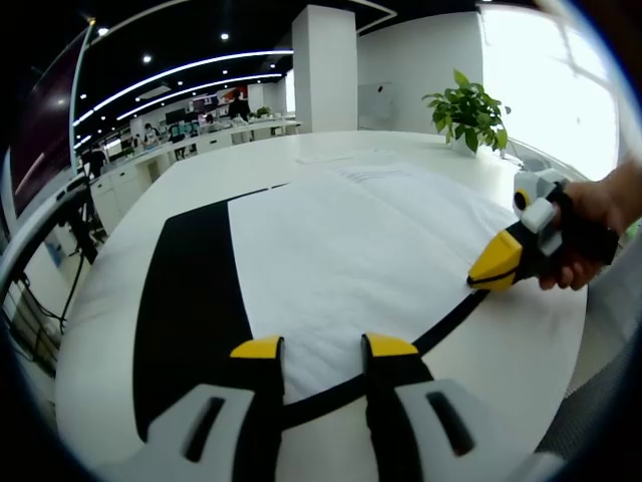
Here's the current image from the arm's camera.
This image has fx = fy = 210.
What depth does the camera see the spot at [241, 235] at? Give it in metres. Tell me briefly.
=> 0.225 metres.
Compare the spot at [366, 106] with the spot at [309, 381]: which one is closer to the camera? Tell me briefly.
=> The spot at [309, 381] is the nearer one.
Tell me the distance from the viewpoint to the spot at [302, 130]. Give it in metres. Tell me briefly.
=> Estimated at 2.751 metres.
